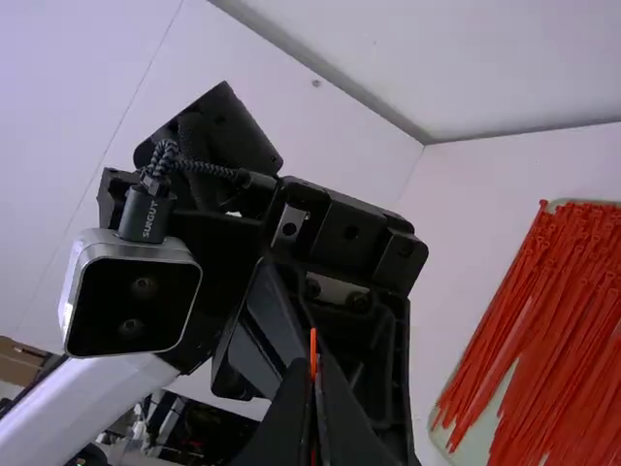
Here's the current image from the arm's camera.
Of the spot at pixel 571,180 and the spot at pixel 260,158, the spot at pixel 260,158 is higher.
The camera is 43 centimetres above the tabletop.
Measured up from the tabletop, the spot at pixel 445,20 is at 24 centimetres.
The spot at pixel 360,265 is 36 centimetres above the tabletop.
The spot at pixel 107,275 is 44 centimetres above the tabletop.
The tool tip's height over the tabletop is 39 centimetres.
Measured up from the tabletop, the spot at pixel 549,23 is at 17 centimetres.
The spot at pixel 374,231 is 36 centimetres above the tabletop.
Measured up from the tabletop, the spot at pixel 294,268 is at 39 centimetres.
